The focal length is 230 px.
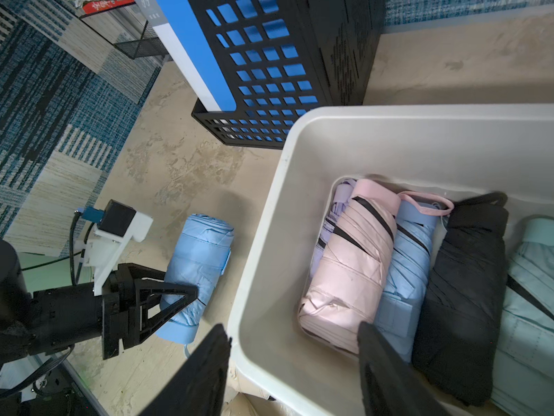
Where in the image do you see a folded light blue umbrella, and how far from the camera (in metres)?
(198, 259), 0.323 metres

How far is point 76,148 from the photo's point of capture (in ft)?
2.106

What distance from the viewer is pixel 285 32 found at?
198 millimetres

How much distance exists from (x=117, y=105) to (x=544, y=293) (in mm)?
912

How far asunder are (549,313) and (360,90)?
0.307 m

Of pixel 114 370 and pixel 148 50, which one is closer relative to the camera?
pixel 114 370

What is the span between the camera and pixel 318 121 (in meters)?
0.210

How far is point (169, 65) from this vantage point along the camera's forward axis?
27.24 inches

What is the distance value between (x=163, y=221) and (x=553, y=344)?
0.558m

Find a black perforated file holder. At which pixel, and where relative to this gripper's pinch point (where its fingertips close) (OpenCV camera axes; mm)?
(288,71), offset (5, -181, 144)

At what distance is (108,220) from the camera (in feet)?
0.876

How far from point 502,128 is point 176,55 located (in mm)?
383

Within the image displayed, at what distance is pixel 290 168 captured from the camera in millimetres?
210

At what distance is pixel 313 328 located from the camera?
0.205 metres

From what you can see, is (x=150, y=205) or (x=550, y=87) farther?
(x=150, y=205)

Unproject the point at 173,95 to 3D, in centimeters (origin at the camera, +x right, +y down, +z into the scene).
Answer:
(-26.9, -27.5, 63.1)

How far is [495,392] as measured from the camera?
0.592 ft

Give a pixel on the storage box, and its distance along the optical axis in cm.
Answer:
(431, 119), 17.1 cm

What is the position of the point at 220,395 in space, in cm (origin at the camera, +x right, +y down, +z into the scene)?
(-2.0, 6.3, 8.7)
